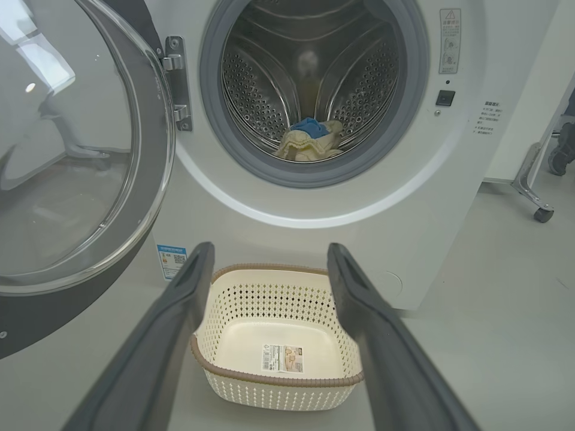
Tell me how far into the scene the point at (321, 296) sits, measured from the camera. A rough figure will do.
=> 0.59 meters
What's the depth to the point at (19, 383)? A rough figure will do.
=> 0.48 meters
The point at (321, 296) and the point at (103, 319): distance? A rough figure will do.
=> 0.46 meters
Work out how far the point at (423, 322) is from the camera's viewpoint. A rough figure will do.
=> 0.66 meters
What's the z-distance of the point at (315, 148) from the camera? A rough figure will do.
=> 0.60 meters
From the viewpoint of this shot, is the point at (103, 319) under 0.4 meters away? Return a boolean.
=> false
